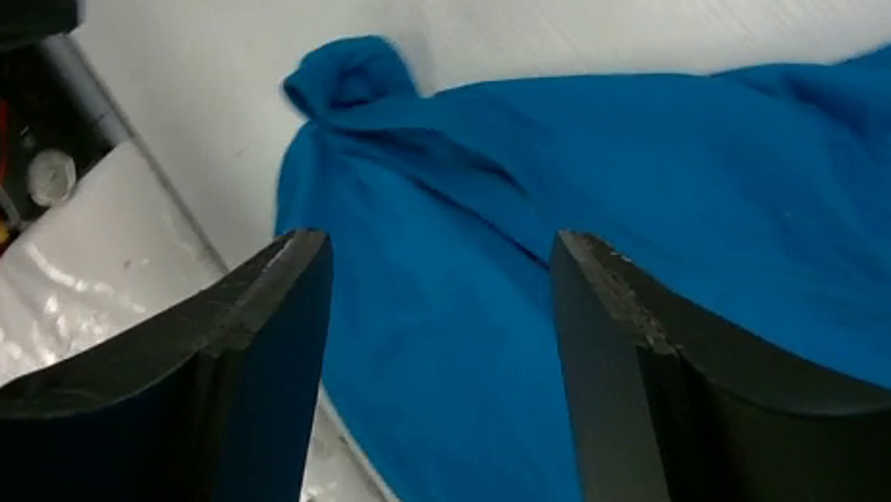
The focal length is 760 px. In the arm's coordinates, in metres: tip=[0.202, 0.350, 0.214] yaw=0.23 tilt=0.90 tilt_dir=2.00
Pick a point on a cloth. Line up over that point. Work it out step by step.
Cloth: at (859, 209)
Spot straight below the gripper: (551, 197)
Error right in the picture ≈ 0.109 m
Error up in the picture ≈ -0.002 m
Picture right, in the arm's axes = (cos(yaw), sin(yaw)) = (cos(0.23), sin(0.23)) = (0.974, 0.228)
Picture up, in the arm's axes = (-sin(yaw), cos(yaw)) = (-0.228, 0.974)
Move = error right · picture right + error up · picture up = 0.109 · (0.974, 0.228) + (-0.002) · (-0.228, 0.974) = (0.107, 0.023) m
Target = tip + move = (0.202, 0.350) + (0.107, 0.023) = (0.309, 0.373) m
Distance to move = √(0.107² + 0.023²) = 0.109 m
Lined up before moving (within 0.02 m)? 0.109 ≥ 0.02, so no
